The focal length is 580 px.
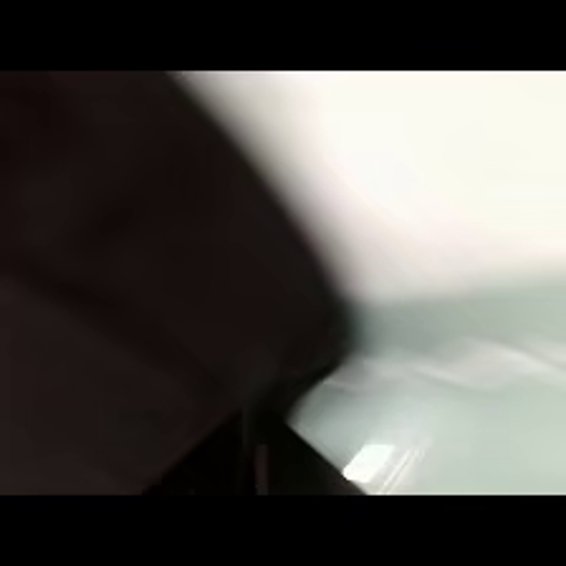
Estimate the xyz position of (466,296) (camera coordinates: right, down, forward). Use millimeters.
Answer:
(53, -4, 139)

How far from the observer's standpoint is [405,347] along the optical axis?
15.7 centimetres

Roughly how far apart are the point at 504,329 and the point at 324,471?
2.16 inches

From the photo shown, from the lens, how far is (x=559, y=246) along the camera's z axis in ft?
0.398

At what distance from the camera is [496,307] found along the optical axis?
136 mm

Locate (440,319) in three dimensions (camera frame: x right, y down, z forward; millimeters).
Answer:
(49, 1, 146)

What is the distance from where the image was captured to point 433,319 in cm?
14.7

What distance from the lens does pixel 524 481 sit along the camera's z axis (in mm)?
152

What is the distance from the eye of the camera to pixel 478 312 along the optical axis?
0.455 feet

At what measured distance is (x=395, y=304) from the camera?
0.501ft

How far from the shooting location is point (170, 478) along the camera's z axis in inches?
5.40

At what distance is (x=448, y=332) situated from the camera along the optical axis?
14.6 cm

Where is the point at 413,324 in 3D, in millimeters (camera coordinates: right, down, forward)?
(44, 3, 152)
